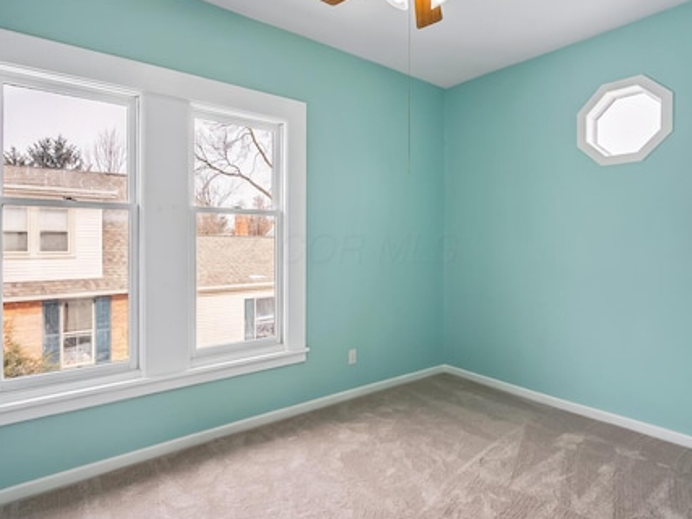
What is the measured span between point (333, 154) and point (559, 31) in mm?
1863

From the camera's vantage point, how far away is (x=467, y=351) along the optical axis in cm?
409

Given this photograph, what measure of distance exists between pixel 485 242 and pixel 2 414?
3.54 meters

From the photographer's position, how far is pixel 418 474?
7.99 feet

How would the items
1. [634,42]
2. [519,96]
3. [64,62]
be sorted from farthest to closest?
[519,96]
[634,42]
[64,62]

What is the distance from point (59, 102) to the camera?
7.71 feet

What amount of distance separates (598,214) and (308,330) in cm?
232

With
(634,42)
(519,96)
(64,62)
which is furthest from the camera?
(519,96)

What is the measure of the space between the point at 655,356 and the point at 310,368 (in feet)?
7.87

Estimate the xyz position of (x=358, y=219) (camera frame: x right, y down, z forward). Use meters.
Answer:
(0.11, -0.34, 3.57)

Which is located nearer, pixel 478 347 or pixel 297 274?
pixel 297 274

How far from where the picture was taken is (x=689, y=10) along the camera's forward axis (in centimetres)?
261

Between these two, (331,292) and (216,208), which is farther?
(331,292)

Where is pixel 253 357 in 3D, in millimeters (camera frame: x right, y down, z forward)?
(-637, 673, 3007)

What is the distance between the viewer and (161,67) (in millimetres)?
2547

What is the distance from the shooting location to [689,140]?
265 cm

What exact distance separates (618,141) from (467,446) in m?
2.41

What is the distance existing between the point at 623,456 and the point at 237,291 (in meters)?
2.66

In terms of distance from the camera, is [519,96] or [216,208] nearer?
[216,208]

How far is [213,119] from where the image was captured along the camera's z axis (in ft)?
9.46

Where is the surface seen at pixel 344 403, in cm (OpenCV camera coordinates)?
(-1, 114, 347)

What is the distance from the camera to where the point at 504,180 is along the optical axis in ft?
12.2

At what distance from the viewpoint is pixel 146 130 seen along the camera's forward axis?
2.51m
